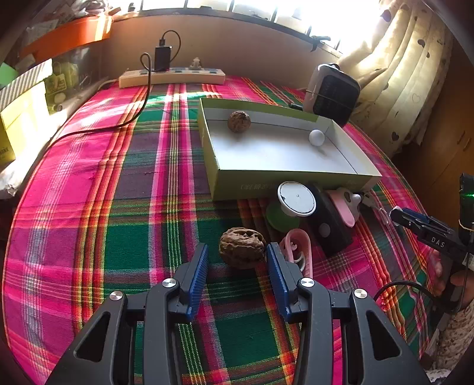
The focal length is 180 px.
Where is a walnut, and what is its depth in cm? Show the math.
Position in the image: (240, 245)
Edges: (219, 245), (265, 251)
Span in pixels = √((265 − 219)² + (251 − 245)²) = 46 px
Physical span ≈ 3.0 cm
Depth = focal length × physical span ÷ span in pixels = 180 × 3.0 ÷ 46 = 11.7 cm
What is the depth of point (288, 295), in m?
0.072
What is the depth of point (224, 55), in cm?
43.5
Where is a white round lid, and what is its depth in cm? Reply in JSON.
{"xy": [295, 197], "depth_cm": 13.6}
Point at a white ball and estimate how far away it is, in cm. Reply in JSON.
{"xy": [316, 136], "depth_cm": 25.0}
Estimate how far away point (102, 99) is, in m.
0.251
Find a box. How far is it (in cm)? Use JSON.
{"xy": [237, 175], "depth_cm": 13.5}
